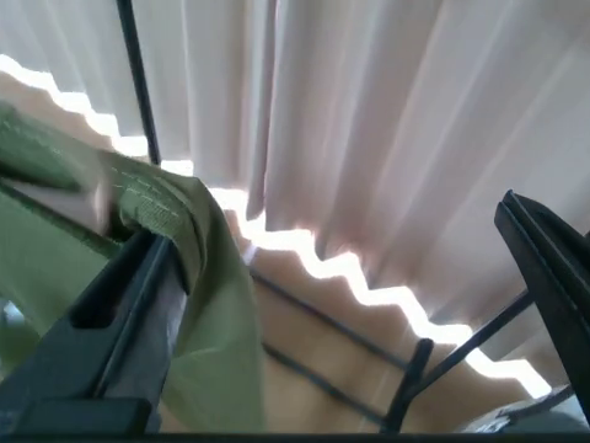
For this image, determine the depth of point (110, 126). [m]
About 1.314 metres from the camera.
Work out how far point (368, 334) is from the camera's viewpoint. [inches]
Roughly 40.7 inches.
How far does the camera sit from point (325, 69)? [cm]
It's about 74.4 centimetres away.
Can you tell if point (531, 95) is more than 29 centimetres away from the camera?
yes
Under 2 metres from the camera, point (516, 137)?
yes
